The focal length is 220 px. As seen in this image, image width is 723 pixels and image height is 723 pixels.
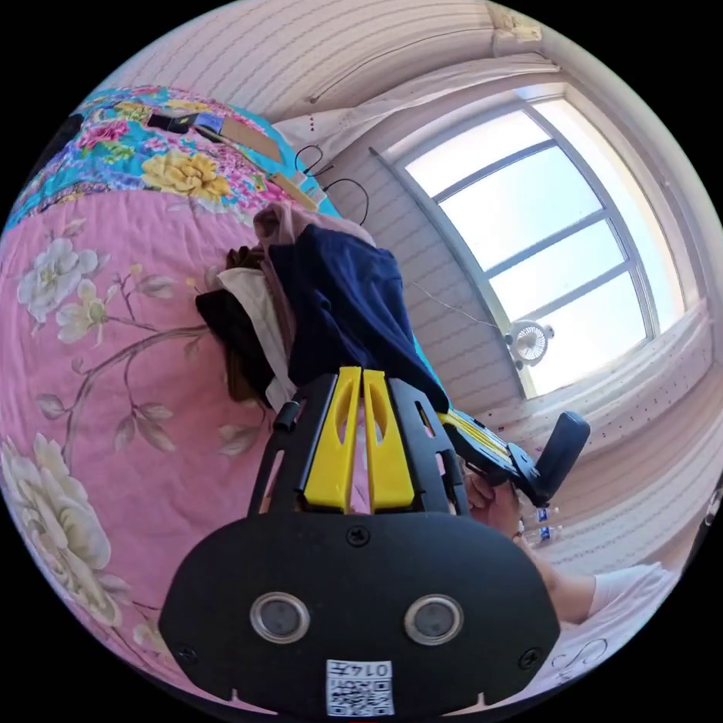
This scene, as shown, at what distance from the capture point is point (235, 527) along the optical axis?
4.4 centimetres

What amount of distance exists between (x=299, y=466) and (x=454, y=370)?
146.3cm

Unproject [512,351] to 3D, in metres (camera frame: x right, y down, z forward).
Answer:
(0.944, -0.065, 1.159)

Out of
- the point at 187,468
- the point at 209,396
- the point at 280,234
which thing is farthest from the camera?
the point at 280,234

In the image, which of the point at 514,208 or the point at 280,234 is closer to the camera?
the point at 280,234

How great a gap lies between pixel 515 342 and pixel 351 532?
1483 mm

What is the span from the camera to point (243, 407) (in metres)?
0.25

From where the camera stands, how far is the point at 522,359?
1.15m

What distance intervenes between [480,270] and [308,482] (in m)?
1.60

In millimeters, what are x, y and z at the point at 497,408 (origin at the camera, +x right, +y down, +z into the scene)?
(911, 308, 1264)

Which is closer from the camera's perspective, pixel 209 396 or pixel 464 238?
pixel 209 396

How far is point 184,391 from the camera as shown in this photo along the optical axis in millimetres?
194

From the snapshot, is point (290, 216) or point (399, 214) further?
point (399, 214)

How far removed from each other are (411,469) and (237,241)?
1.464ft

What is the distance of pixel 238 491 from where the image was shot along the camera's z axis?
0.19 metres

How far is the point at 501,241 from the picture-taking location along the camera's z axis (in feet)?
3.84

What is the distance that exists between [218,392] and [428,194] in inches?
70.05

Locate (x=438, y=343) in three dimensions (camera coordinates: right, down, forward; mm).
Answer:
(507, -122, 1381)

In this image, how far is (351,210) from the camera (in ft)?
4.45

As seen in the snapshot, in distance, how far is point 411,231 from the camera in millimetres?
1250

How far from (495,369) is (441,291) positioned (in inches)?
24.40

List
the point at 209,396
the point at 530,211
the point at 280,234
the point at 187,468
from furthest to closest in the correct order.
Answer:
1. the point at 530,211
2. the point at 280,234
3. the point at 209,396
4. the point at 187,468

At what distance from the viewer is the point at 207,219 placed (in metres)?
0.29
